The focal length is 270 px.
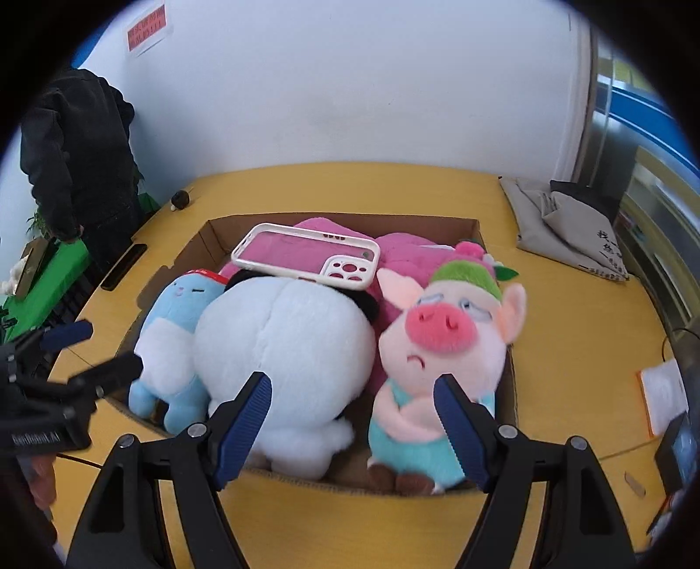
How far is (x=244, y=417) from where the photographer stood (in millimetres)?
84

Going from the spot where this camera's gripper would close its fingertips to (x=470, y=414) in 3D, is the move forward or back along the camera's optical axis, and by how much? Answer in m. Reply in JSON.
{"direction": "back", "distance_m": 0.049}

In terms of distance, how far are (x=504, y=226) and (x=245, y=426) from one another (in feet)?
1.91

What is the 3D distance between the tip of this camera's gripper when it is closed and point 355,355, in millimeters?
72

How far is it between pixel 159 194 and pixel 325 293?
3.979ft

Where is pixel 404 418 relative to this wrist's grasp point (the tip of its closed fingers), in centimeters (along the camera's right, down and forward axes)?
(3.3, 4.1, 3.6)

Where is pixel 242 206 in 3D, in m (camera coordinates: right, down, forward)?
(-0.277, -0.241, 0.611)

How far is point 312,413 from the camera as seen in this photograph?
0.610 feet

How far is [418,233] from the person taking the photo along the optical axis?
38.0 centimetres

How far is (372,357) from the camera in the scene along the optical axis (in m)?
0.22

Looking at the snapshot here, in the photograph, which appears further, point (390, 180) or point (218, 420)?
point (390, 180)

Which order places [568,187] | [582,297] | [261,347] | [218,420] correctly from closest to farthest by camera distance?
[218,420]
[261,347]
[582,297]
[568,187]

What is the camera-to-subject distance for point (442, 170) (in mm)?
695

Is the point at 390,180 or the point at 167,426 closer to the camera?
the point at 167,426

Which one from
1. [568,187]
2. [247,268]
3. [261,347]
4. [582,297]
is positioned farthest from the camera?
[568,187]

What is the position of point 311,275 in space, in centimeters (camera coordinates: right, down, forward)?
(-3.7, -2.4, 24.0)

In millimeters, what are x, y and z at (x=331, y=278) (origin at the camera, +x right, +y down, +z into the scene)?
(-19, -21, 239)

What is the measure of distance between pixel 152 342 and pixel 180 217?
0.56 m

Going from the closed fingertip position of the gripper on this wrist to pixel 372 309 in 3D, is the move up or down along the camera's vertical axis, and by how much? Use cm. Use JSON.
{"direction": "up", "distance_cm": 2.9}

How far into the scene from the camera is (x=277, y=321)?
0.596 ft

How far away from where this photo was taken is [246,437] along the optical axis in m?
0.08

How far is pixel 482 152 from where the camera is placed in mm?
644

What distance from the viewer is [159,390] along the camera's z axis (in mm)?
222

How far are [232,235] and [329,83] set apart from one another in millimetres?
534

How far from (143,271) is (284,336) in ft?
1.76

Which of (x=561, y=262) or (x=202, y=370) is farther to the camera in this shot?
(x=561, y=262)

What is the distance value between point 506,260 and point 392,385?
1.205 feet
